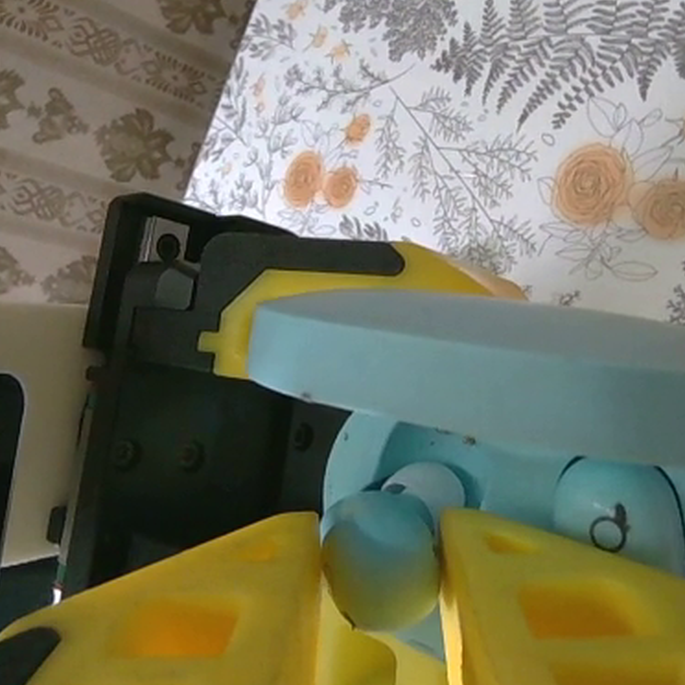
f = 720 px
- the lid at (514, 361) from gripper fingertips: 0.037 m
